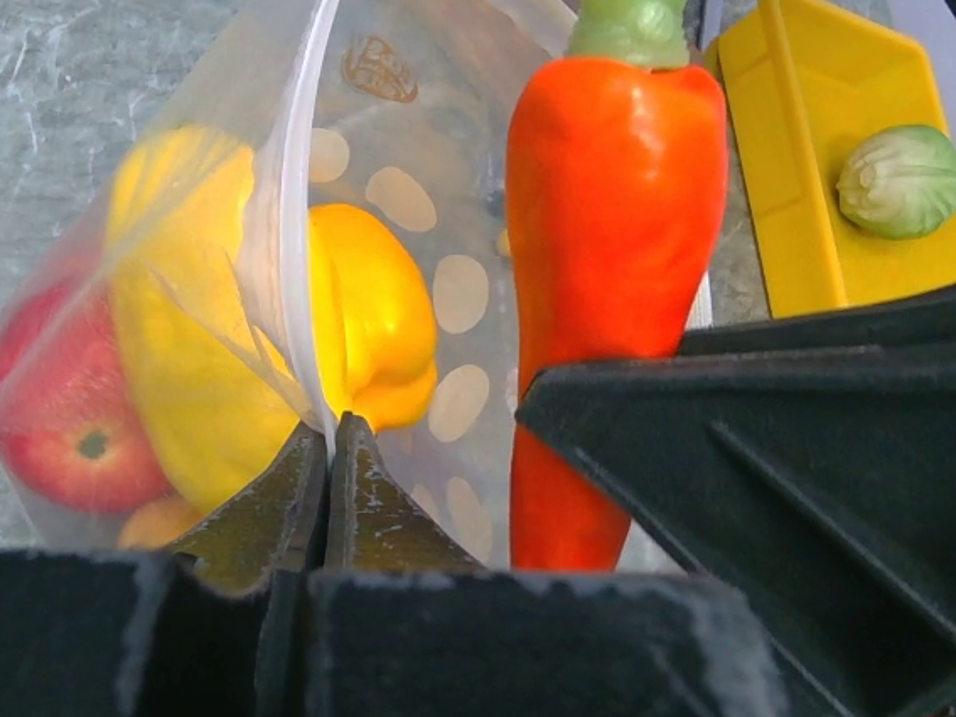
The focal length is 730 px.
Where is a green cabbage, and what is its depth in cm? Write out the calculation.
Location: (901, 177)
Opposite edges: (892, 127), (908, 239)
Apparent span = √((908 - 892)² + (239 - 127)²) = 113 px
Real span ≈ 9.7 cm
Depth = focal length · real span / apparent span = 730 · 9.7 / 113 = 62.7 cm
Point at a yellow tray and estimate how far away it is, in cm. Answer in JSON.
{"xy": [827, 75], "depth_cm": 69.2}
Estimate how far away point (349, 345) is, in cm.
22.0
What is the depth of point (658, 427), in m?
0.136
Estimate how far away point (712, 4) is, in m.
0.637
